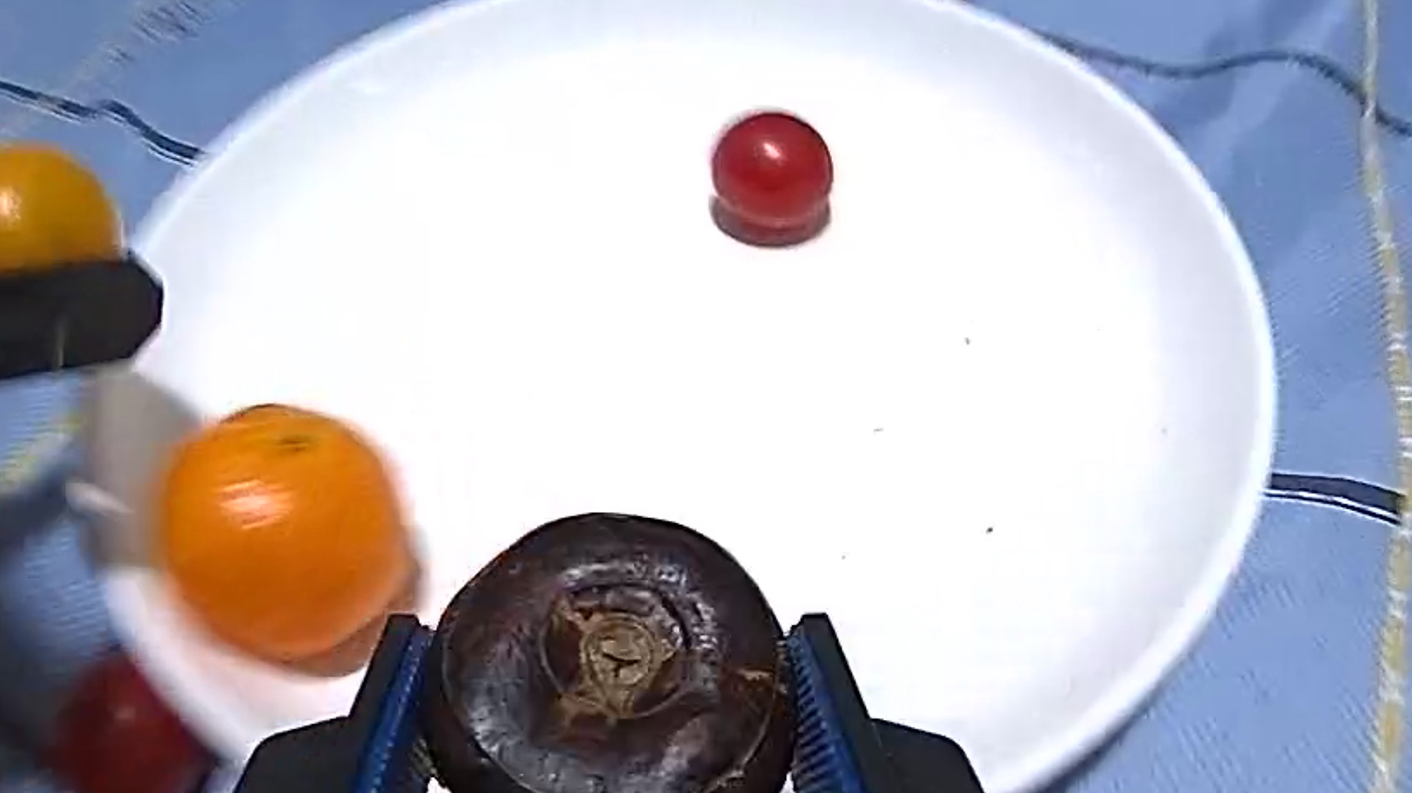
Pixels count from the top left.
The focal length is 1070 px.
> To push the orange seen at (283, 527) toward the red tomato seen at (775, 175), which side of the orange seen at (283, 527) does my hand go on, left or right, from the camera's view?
Left
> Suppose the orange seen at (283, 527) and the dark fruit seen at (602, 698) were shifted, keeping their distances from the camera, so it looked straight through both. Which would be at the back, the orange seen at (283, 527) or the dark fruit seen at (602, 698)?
The orange
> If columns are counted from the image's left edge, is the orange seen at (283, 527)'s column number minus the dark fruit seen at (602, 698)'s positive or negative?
Negative
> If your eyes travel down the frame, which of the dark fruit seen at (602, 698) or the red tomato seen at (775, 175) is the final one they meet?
The dark fruit
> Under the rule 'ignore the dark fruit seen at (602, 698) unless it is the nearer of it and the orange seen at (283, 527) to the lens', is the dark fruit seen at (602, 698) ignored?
No
